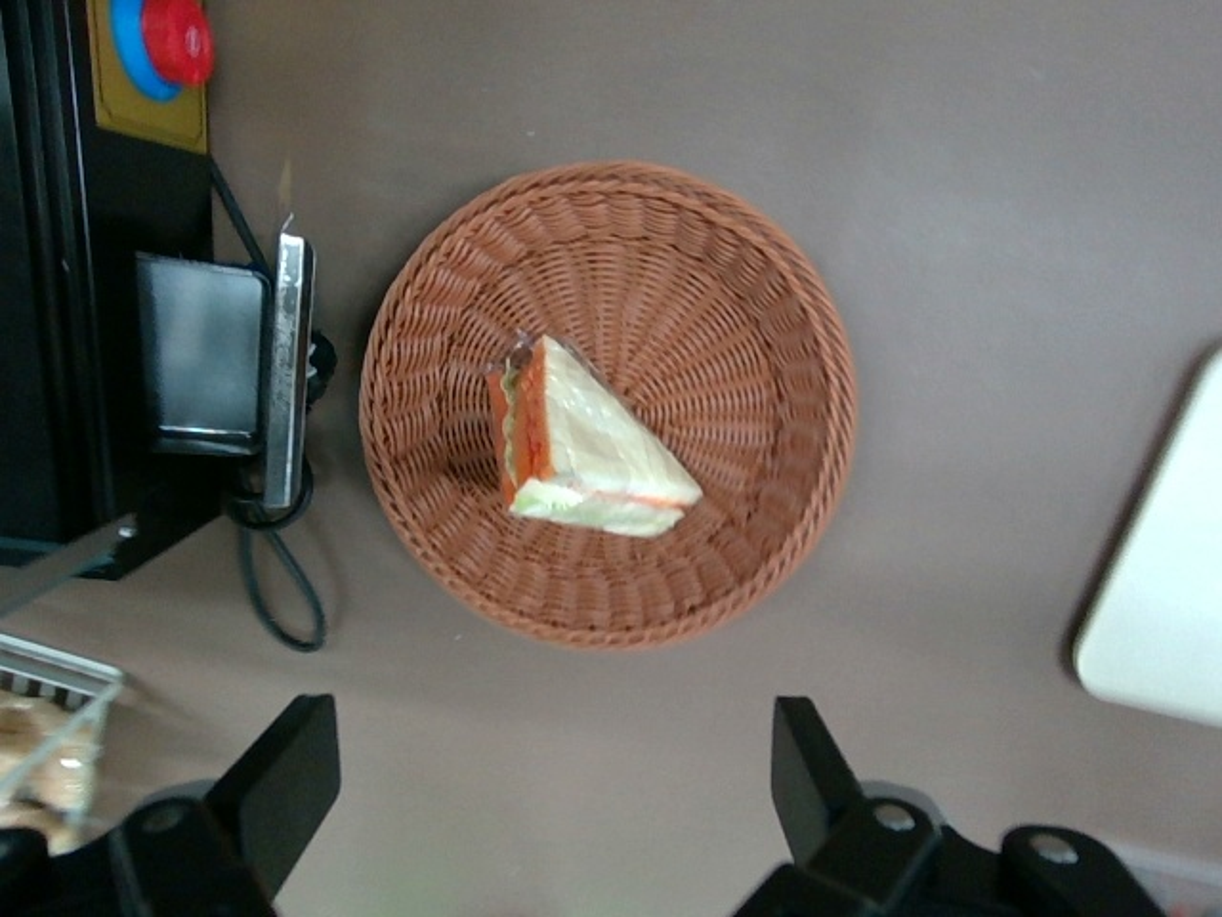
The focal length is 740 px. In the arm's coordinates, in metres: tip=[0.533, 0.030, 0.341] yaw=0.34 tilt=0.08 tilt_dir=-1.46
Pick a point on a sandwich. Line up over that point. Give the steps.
Sandwich: pixel (583, 449)
Going straight down, the gripper lands at: (598, 459)
Gap right in the image ≈ -0.008 m
Gap up in the image ≈ 0.006 m
Image right, in the arm's axes = (cos(yaw), sin(yaw)) = (cos(0.34), sin(0.34)) = (0.943, 0.333)
Image up, in the arm's axes = (-sin(yaw), cos(yaw)) = (-0.333, 0.943)
Move = gap right × image right + gap up × image up = -0.008 × (0.943, 0.333) + 0.006 × (-0.333, 0.943) = (-0.010, 0.003) m
New position = tip + move = (0.533, 0.030) + (-0.010, 0.003) = (0.523, 0.033) m
Distance to move = √((-0.010)² + 0.003²) = 0.010 m
Already lined up (within 0.02 m)? 0.010 < 0.02, so yes
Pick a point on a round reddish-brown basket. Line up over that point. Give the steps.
Round reddish-brown basket: pixel (611, 612)
Going straight down, the gripper lands at: (598, 459)
Gap right in the image ≈ 0.004 m
Gap up in the image ≈ -0.119 m
Image right, in the arm's axes = (cos(yaw), sin(yaw)) = (cos(0.34), sin(0.34)) = (0.943, 0.333)
Image up, in the arm's axes = (-sin(yaw), cos(yaw)) = (-0.333, 0.943)
Move = gap right × image right + gap up × image up = 0.004 × (0.943, 0.333) + (-0.119) × (-0.333, 0.943) = (0.043, -0.111) m
New position = tip + move = (0.533, 0.030) + (0.043, -0.111) = (0.576, -0.081) m
Distance to move = √(0.043² + (-0.111)²) = 0.119 m
Already lined up (within 0.02 m)? 0.119 ≥ 0.02, so no
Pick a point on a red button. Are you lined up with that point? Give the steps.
Red button: pixel (163, 39)
Going straight down, the gripper lands at: (598, 459)
Gap right in the image ≈ -0.211 m
Gap up in the image ≈ 0.210 m
Image right, in the arm's axes = (cos(yaw), sin(yaw)) = (cos(0.34), sin(0.34)) = (0.943, 0.333)
Image up, in the arm's axes = (-sin(yaw), cos(yaw)) = (-0.333, 0.943)
Move = gap right × image right + gap up × image up = -0.211 × (0.943, 0.333) + 0.210 × (-0.333, 0.943) = (-0.269, 0.128) m
New position = tip + move = (0.533, 0.030) + (-0.269, 0.128) = (0.264, 0.158) m
Distance to move = √((-0.269)² + 0.128²) = 0.298 m
Lined up (within 0.02 m)? 0.298 ≥ 0.02, so no
